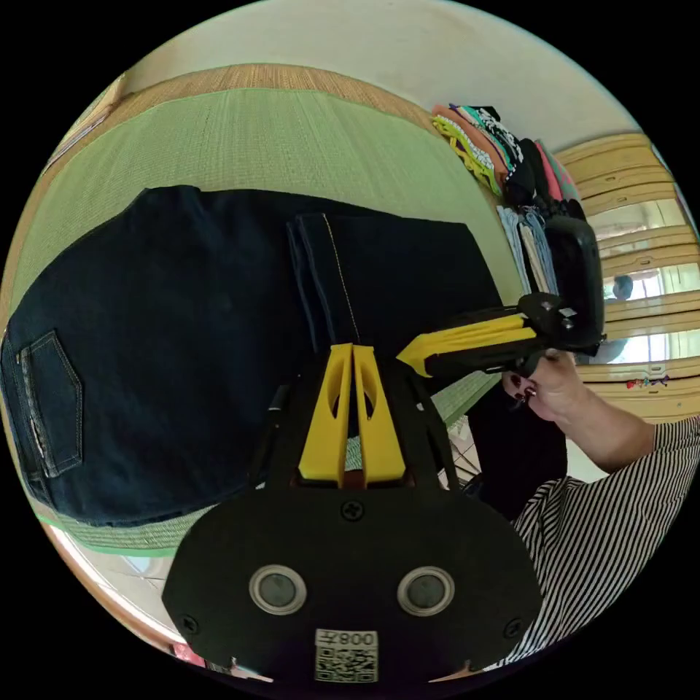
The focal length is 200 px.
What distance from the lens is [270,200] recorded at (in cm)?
21.1

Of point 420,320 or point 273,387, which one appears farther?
point 420,320

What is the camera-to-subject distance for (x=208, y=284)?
179 mm

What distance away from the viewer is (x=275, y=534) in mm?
40

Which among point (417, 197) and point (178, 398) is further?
point (417, 197)

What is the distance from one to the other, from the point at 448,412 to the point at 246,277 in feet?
1.167

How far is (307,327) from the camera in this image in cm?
22.6

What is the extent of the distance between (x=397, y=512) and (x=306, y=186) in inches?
14.85

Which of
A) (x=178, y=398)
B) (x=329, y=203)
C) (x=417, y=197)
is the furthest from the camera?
(x=417, y=197)

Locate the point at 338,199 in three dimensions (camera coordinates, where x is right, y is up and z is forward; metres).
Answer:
(-0.026, 0.249, 0.269)

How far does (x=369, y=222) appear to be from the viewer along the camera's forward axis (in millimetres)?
260

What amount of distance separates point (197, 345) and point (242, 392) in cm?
6.8

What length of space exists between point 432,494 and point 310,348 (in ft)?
0.643

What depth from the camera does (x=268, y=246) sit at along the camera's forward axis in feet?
0.687

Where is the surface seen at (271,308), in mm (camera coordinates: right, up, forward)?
(-91, 52, 210)

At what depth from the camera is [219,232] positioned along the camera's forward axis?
182 mm

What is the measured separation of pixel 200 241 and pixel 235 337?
0.405 feet

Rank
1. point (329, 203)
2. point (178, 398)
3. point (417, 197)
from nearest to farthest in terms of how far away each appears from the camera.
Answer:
point (178, 398), point (329, 203), point (417, 197)

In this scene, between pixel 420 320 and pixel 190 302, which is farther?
pixel 420 320

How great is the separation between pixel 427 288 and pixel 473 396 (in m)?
0.226

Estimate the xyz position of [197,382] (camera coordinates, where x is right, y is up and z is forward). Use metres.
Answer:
(-0.159, -0.026, 0.170)

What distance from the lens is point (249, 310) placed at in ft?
0.653

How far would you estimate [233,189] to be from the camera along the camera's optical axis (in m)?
0.186
